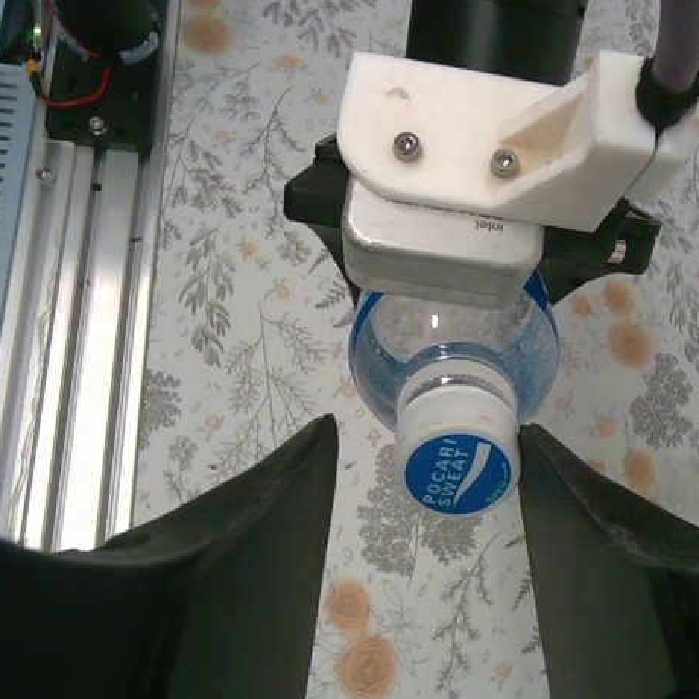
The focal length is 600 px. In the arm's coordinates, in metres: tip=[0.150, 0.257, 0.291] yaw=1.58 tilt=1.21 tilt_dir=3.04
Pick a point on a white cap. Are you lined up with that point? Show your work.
White cap: at (458, 459)
Spot straight below the gripper: (426, 436)
Error right in the image ≈ 0.004 m
Error up in the image ≈ -0.007 m
Image right, in the arm's axes = (cos(yaw), sin(yaw)) = (cos(1.58), sin(1.58)) = (-0.009, 1.000)
Image up, in the arm's axes = (-sin(yaw), cos(yaw)) = (-1.000, -0.009)
Move = error right × image right + error up × image up = 0.004 × (-0.009, 1.000) + (-0.007) × (-1.000, -0.009) = (0.007, 0.004) m
Goal = tip + move = (0.150, 0.257) + (0.007, 0.004) = (0.157, 0.261) m
Distance to move = √(0.007² + 0.004²) = 0.008 m
Lined up (within 0.02 m)? 0.008 < 0.02, so yes
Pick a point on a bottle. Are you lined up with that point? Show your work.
Bottle: at (449, 376)
Spot straight below the gripper: (426, 436)
Error right in the image ≈ 0.004 m
Error up in the image ≈ 0.014 m
Image right, in the arm's axes = (cos(yaw), sin(yaw)) = (cos(1.58), sin(1.58)) = (-0.009, 1.000)
Image up, in the arm's axes = (-sin(yaw), cos(yaw)) = (-1.000, -0.009)
Move = error right × image right + error up × image up = 0.004 × (-0.009, 1.000) + 0.014 × (-1.000, -0.009) = (-0.014, 0.004) m
Goal = tip + move = (0.150, 0.257) + (-0.014, 0.004) = (0.136, 0.261) m
Distance to move = √((-0.014)² + 0.004²) = 0.015 m
Lined up (within 0.02 m)? 0.015 < 0.02, so yes
